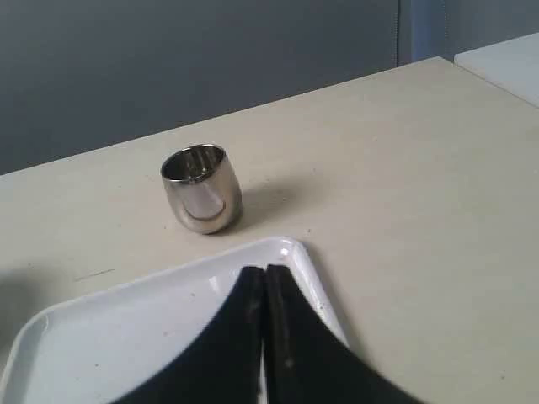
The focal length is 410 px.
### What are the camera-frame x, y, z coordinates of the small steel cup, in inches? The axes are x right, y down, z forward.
-2.1, 0.8, 15.7

